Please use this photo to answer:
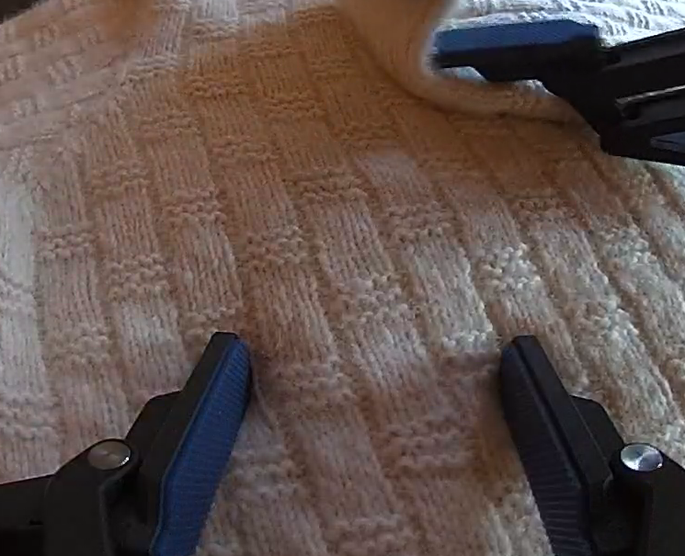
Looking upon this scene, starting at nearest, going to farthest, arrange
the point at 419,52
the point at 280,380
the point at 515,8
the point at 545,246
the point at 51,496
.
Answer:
the point at 51,496, the point at 280,380, the point at 545,246, the point at 419,52, the point at 515,8

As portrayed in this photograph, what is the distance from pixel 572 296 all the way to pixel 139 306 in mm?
101

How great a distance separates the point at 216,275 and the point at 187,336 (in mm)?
18

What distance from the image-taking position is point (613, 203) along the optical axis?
0.477ft

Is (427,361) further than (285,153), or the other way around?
(285,153)

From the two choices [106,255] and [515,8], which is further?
[515,8]

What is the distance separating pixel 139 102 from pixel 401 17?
0.088 meters

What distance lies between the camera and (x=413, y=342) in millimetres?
122

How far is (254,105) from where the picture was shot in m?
0.169

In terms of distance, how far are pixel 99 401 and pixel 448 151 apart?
11.3 cm

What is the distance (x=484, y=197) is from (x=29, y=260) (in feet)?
0.390

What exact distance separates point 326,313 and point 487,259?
4.1cm

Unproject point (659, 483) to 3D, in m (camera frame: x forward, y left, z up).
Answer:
(0.068, -0.044, -0.031)

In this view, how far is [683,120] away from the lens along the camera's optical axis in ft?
0.464

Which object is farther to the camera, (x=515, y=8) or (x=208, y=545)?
(x=515, y=8)

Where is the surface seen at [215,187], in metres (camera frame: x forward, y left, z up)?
(0.148, 0.034, 0.023)

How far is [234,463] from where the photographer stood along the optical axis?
10.4cm

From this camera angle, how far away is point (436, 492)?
102 millimetres

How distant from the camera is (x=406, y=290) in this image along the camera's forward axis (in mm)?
130

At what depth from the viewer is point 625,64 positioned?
14.2 centimetres

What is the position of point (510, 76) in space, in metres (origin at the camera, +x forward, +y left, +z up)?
(0.157, -0.051, 0.060)

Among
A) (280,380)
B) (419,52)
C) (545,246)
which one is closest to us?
(280,380)

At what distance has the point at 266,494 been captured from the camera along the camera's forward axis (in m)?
0.101
